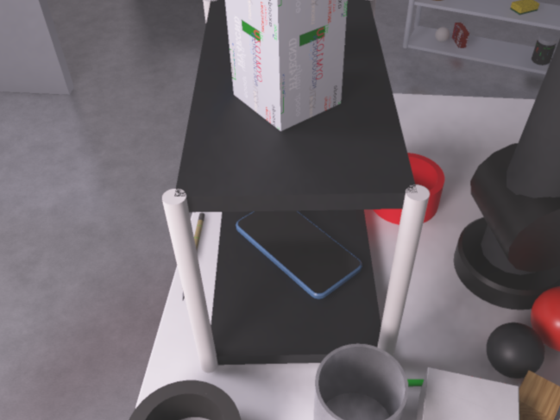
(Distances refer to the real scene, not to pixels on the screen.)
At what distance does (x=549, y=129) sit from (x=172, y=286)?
0.442 m

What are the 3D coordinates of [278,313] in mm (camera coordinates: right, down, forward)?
(-2, 115, 638)

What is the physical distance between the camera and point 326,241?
0.704m

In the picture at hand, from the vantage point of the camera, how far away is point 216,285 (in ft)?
2.194

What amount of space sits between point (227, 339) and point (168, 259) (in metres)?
0.975

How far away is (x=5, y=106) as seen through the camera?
2.098 metres

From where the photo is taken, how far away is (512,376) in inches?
22.41

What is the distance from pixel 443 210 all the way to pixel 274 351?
31.8 cm

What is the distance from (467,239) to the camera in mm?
687

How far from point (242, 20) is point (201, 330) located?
284 mm

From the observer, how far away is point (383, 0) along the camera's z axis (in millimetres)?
2665

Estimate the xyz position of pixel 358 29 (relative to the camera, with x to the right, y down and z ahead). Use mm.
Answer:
(85, -195, 629)

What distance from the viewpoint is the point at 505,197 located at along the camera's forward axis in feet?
1.957

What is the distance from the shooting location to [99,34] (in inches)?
97.42

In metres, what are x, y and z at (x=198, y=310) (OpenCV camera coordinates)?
(-0.075, 0.092, 0.529)

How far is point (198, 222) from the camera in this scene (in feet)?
2.479
